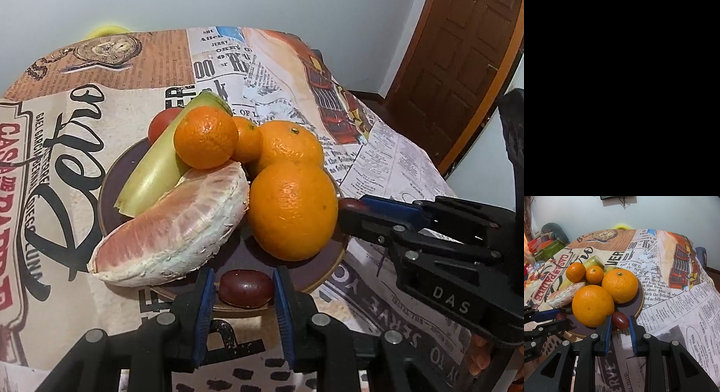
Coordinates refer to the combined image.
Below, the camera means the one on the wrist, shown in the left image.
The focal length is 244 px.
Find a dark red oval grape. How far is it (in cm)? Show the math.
Position in the image: (244, 287)
Edge pixels: (244, 309), (247, 269)
Size in pixels = sqrt((247 - 244)^2 + (309 - 269)^2) = 40 px
Actual size: about 2.0 cm
Depth = focal length * actual size / size in pixels = 244 * 2.0 / 40 = 12.2 cm
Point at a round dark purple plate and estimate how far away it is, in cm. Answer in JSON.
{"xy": [328, 274], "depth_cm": 14.5}
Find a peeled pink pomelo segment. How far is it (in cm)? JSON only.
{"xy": [174, 230], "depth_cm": 11.0}
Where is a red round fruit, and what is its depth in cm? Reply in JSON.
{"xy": [161, 122], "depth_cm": 18.2}
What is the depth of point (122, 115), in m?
0.25
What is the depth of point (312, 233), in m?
0.13
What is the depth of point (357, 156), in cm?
26.0
